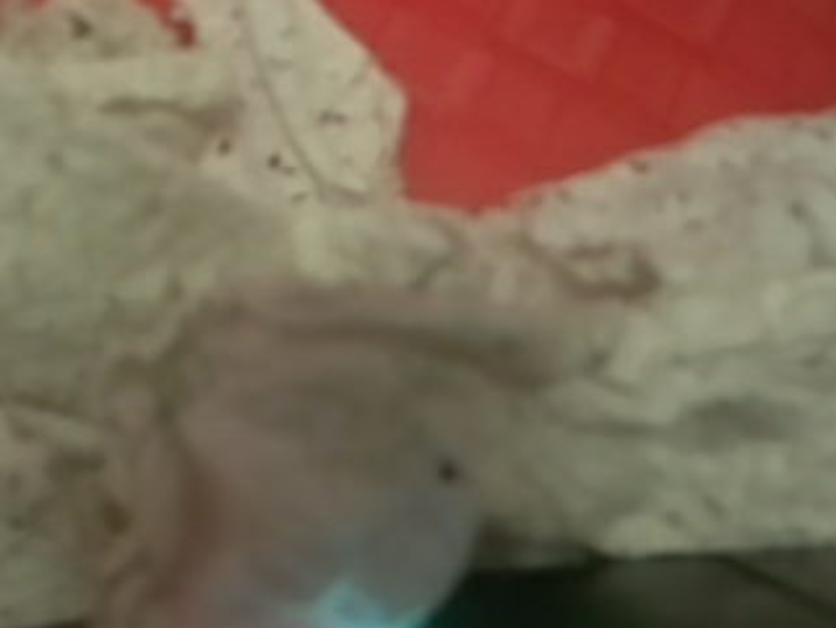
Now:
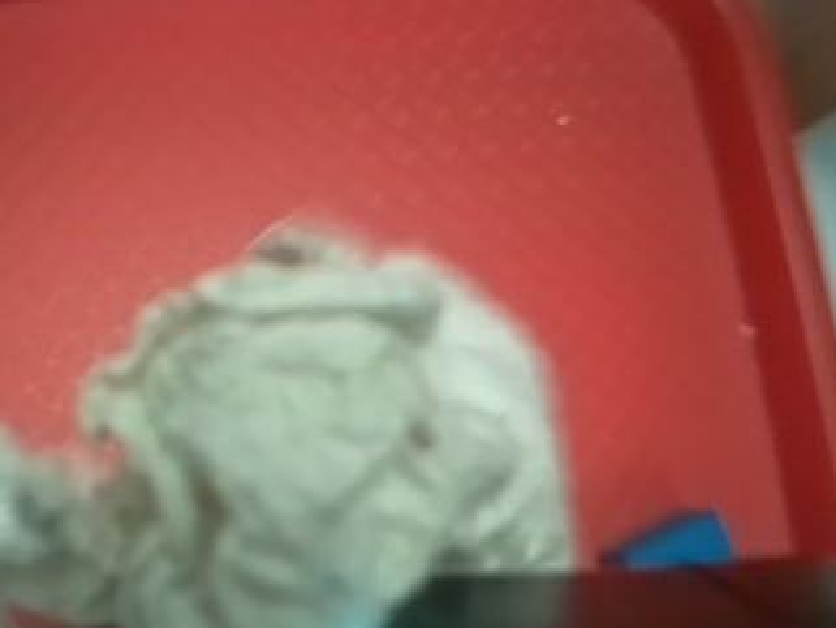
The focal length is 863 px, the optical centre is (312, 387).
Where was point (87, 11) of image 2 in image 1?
out of view
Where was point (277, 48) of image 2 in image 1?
out of view
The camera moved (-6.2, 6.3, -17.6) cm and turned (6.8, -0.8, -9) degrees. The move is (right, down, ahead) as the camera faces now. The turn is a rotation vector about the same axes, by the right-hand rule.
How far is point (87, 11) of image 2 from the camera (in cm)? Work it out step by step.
Same point in image 1: out of view, so can't triangulate
Estimated depth ≈ 22.9 cm
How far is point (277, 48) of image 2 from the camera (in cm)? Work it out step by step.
Same point in image 1: out of view, so can't triangulate
Estimated depth ≈ 23.5 cm
